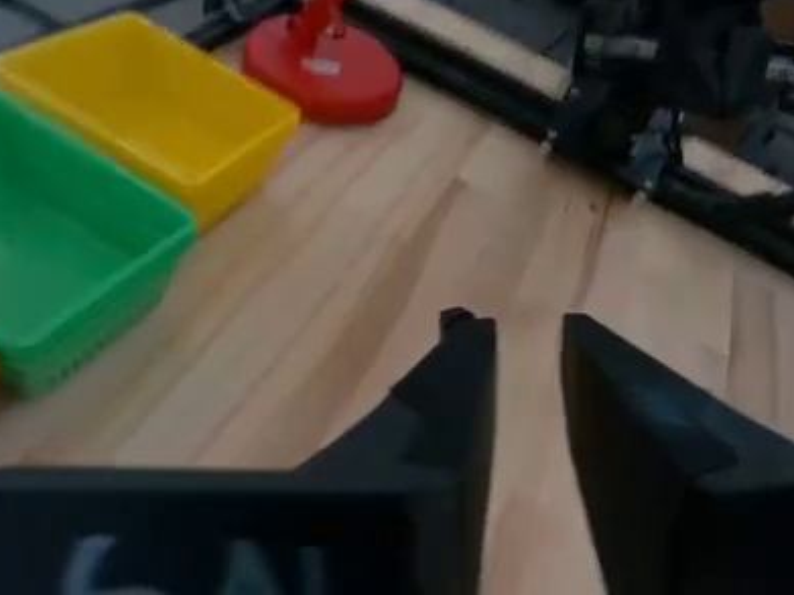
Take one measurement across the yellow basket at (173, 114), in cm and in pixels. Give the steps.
Physical span ≈ 15.8 cm
Edges: (58, 35), (262, 179)
Apparent span = √((262 − 58)² + (179 − 35)²) = 250 px
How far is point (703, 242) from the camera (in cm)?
66.5
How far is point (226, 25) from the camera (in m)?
0.618
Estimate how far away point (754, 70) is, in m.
0.427
